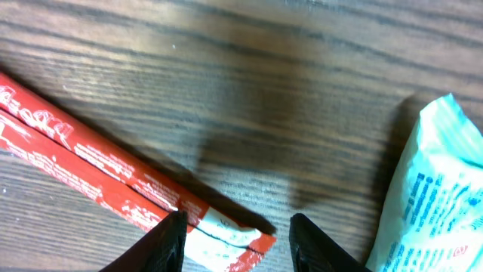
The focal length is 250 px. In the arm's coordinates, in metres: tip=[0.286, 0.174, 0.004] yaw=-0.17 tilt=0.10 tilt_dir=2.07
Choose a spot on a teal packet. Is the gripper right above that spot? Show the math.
Teal packet: at (430, 231)
Spot straight below the gripper: (240, 205)
Gap right in the image ≈ 0.061 m
Gap up in the image ≈ 0.011 m (as if seen from straight overhead; perspective puts the point's pixel below the landing spot)
Image right, in the arm's axes = (cos(yaw), sin(yaw)) = (cos(-0.17), sin(-0.17)) = (0.986, -0.169)
Image up, in the arm's axes = (-sin(yaw), cos(yaw)) = (0.169, 0.986)
Move = gap right × image right + gap up × image up = 0.061 × (0.986, -0.169) + 0.011 × (0.169, 0.986) = (0.062, 0.001) m
New position = tip + move = (0.286, 0.174) + (0.062, 0.001) = (0.348, 0.175) m
Distance to move = √(0.062² + 0.001²) = 0.062 m
Lined up (within 0.02 m)? 0.062 ≥ 0.02, so no
